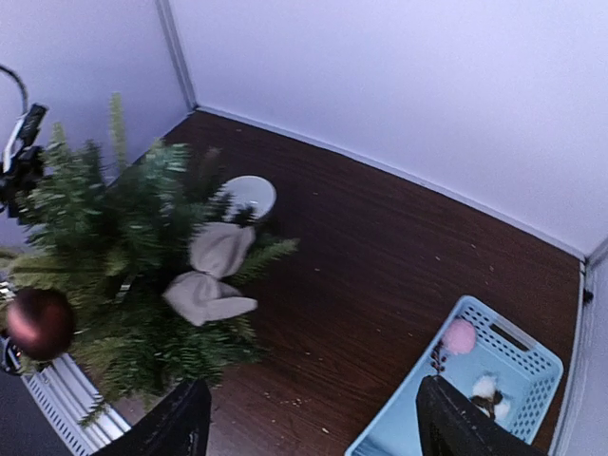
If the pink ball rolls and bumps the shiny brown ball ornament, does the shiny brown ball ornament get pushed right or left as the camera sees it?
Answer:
Left
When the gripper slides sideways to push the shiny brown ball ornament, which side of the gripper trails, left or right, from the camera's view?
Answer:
Right
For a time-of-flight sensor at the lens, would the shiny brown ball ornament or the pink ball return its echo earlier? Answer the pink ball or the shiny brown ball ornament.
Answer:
The shiny brown ball ornament
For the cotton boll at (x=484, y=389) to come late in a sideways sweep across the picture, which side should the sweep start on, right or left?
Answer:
Left
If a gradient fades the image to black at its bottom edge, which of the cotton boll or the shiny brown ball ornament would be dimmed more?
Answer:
The cotton boll
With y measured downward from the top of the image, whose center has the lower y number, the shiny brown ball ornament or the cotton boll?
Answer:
The shiny brown ball ornament
